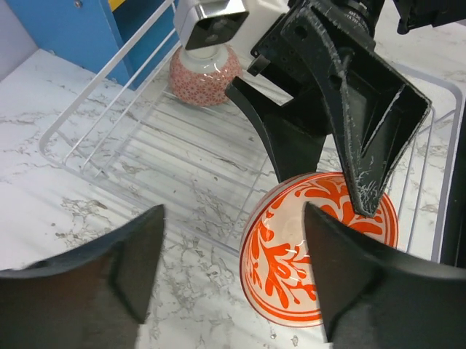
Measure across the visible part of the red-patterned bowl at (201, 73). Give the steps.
Actual span ~ 10.5 cm
Edges: (169, 78), (241, 74)
Span in pixels = sqrt((241 - 169)**2 + (78 - 74)**2) = 72 px
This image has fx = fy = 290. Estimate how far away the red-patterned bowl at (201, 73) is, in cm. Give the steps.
Distance = focal length * actual span / span in pixels = 290 * 10.5 / 72 = 42.3 cm
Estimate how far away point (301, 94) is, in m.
0.22
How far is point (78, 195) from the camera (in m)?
0.38
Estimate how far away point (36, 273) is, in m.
0.06
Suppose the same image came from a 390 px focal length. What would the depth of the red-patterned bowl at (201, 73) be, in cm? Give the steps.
Distance = focal length * actual span / span in pixels = 390 * 10.5 / 72 = 56.9 cm
